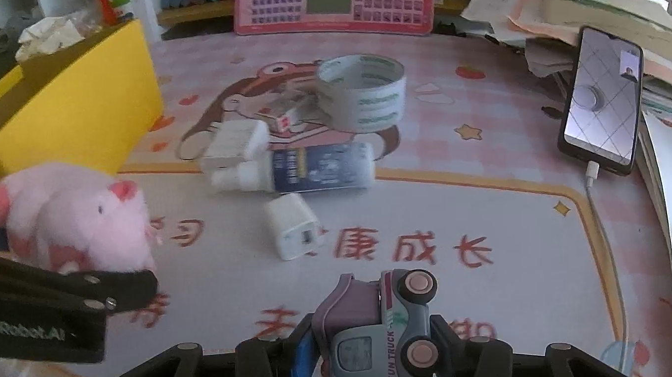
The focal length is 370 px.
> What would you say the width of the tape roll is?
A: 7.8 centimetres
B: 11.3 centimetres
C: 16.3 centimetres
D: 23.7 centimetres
A
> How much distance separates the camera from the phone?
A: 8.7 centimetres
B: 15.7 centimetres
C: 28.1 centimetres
C
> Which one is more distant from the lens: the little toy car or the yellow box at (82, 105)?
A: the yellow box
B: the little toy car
A
